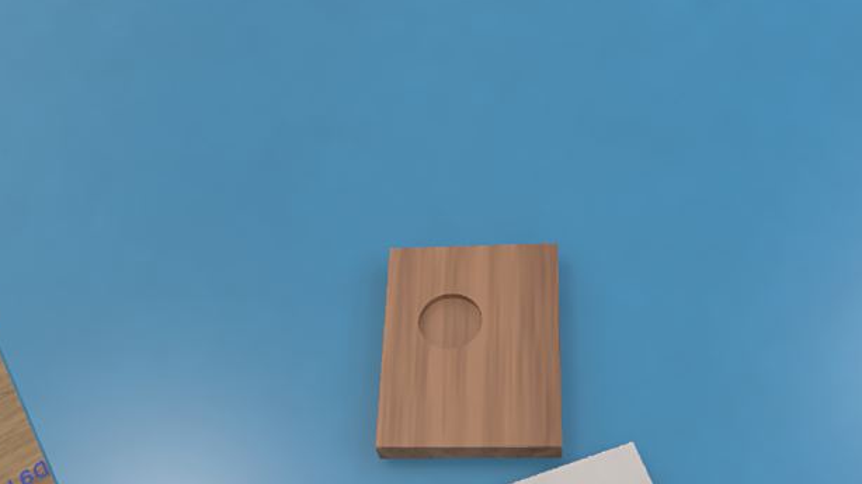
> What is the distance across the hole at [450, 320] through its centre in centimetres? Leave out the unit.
3.0
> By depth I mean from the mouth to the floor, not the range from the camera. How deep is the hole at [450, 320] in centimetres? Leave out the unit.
0.4
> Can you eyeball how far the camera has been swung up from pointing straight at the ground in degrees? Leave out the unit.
35
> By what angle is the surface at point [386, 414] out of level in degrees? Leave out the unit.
0
